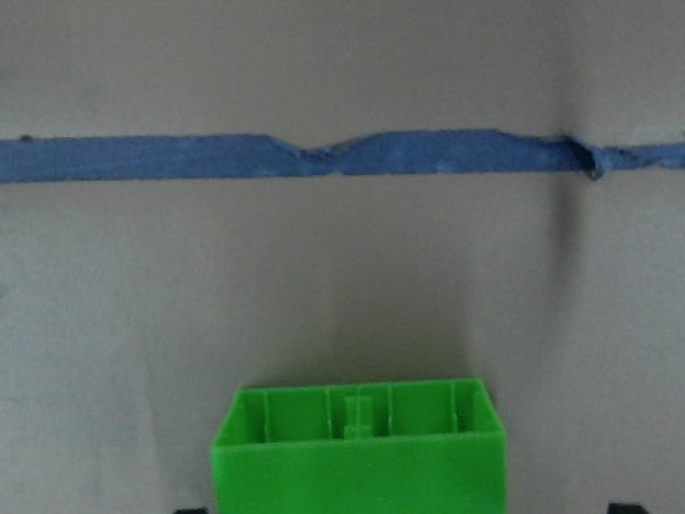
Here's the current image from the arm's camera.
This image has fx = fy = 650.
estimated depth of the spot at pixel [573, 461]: 17 cm
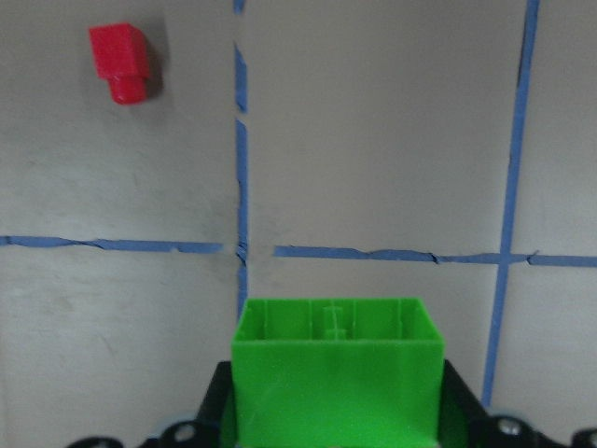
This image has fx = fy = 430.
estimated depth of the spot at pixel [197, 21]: 35 cm
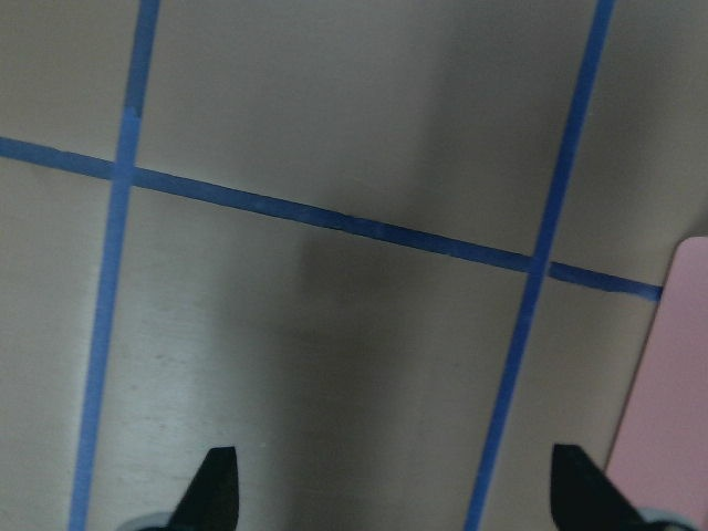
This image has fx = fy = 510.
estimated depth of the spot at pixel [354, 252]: 30 cm
